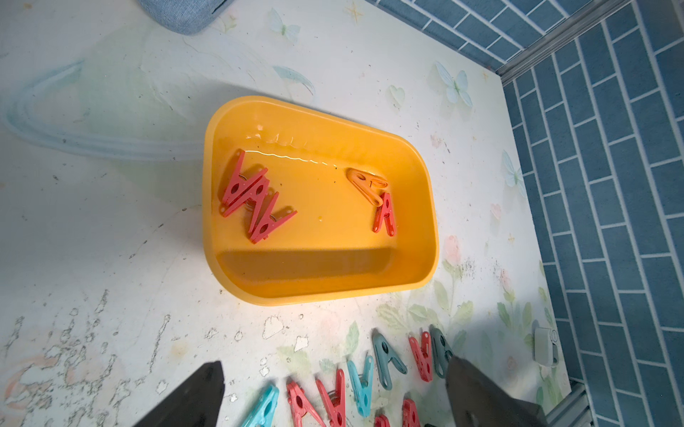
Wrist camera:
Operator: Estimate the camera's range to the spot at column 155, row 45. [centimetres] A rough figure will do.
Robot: I'd say 23 centimetres.
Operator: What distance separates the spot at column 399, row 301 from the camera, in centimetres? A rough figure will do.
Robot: That's 32 centimetres.
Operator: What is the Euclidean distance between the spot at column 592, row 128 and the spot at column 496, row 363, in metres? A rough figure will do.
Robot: It comes to 0.51 metres.
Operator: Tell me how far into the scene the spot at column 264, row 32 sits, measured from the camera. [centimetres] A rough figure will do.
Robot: Estimated at 29 centimetres.
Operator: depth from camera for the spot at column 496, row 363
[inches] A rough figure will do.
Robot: About 16 inches from the camera.
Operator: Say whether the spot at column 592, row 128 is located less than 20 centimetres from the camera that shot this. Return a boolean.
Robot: False
